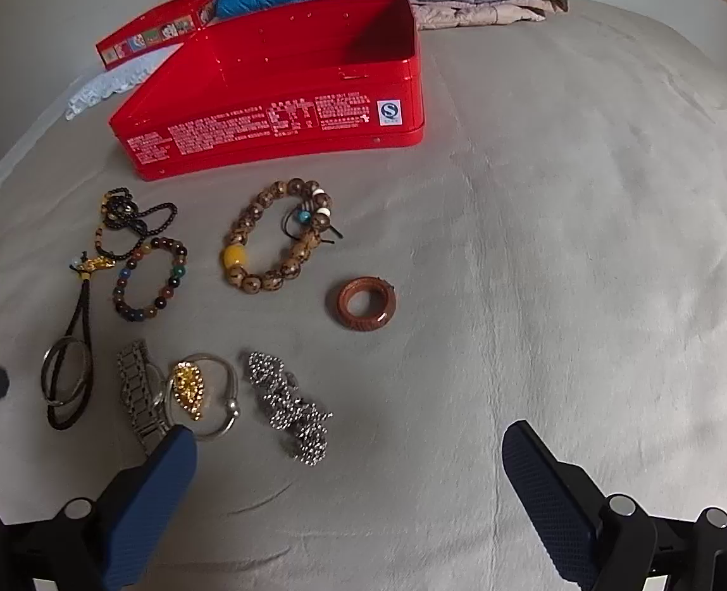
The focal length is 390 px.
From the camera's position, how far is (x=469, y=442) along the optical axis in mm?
152

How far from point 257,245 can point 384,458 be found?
0.476ft

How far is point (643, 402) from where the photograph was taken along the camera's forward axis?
14.6 cm

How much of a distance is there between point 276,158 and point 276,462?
8.55 inches

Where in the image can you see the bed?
[603, 264]

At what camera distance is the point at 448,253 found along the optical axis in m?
0.21

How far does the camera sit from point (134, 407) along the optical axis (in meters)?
0.17

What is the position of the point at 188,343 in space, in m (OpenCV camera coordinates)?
(-0.096, 0.026, 0.198)

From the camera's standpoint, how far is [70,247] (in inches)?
10.64

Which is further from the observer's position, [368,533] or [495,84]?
[495,84]

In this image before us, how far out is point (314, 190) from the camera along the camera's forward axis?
0.774 ft

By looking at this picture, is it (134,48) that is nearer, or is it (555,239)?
(555,239)

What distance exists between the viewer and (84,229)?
0.28m

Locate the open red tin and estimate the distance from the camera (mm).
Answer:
(281, 119), 249 mm

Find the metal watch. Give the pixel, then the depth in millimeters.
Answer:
(136,393), 177 millimeters

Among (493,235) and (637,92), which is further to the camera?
(637,92)

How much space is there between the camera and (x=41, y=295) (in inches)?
9.63

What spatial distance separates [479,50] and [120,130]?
1.200 feet

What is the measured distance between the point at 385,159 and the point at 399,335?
13.5 cm

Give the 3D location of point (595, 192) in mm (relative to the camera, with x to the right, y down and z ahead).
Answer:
(155, -70, 220)
